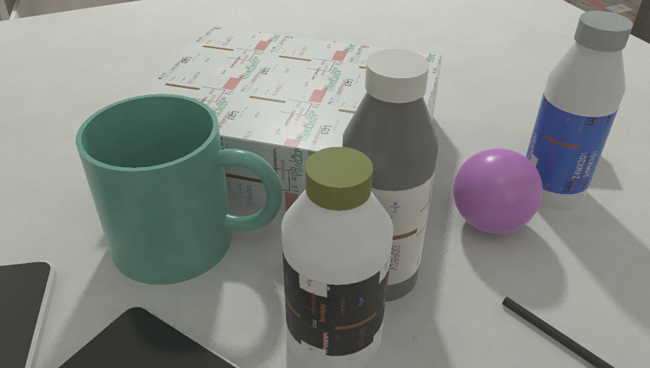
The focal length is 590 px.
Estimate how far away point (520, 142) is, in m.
0.481
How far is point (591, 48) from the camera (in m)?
0.350
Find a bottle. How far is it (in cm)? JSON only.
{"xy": [336, 262], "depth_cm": 26.0}
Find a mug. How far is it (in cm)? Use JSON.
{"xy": [171, 198], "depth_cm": 32.0}
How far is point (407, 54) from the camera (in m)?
0.285
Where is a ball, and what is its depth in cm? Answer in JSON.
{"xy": [497, 190], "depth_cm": 36.0}
